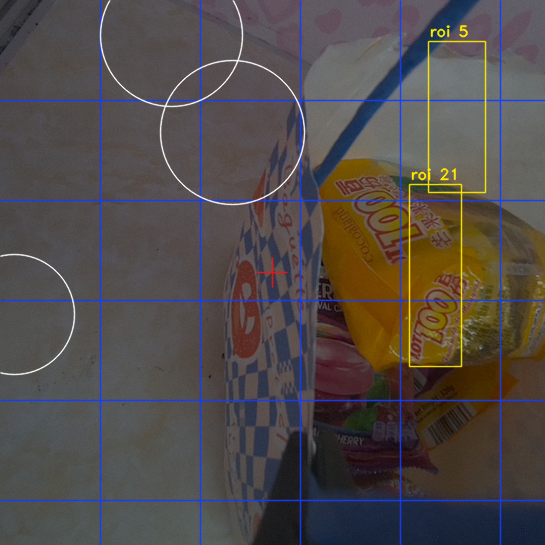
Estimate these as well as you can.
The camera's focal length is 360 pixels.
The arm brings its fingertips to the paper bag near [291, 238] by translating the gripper 0.005 m to the left, 0.037 m up and 0.046 m forward.
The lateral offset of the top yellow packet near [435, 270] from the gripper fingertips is 0.066 m to the right.
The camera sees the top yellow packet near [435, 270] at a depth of 0.183 m.
